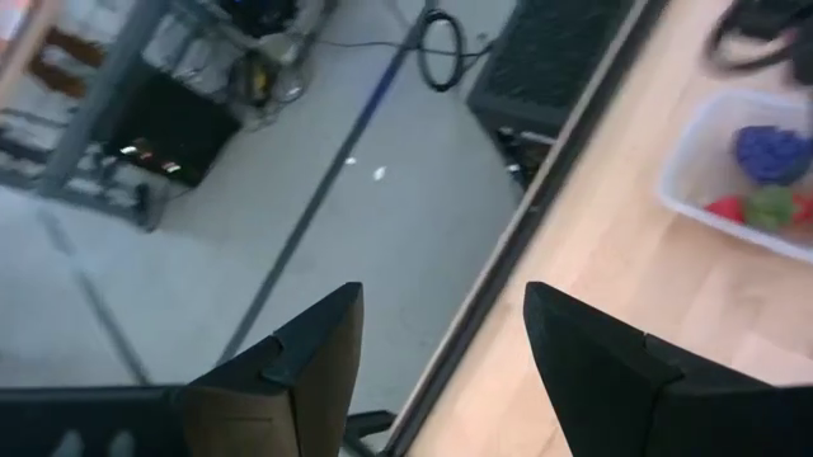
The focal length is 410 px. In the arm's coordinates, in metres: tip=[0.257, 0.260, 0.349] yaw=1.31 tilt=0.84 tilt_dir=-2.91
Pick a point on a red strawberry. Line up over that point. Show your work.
Red strawberry: at (727, 207)
Spot straight below the gripper: (589, 368)
Offset right in the picture ≈ 0.136 m
Offset up in the picture ≈ 0.130 m
Picture right, in the arm's axes = (cos(yaw), sin(yaw)) = (cos(1.31), sin(1.31)) = (0.258, 0.966)
Picture up, in the arm's axes = (-sin(yaw), cos(yaw)) = (-0.966, 0.258)
Move = offset right × picture right + offset up × picture up = 0.136 × (0.258, 0.966) + 0.130 × (-0.966, 0.258) = (-0.090, 0.165) m
Target = tip + move = (0.257, 0.260) + (-0.090, 0.165) = (0.167, 0.425) m
Distance to move = √((-0.090)² + 0.165²) = 0.188 m
Lined up to begin with (within 0.02 m)? 0.188 ≥ 0.02, so no
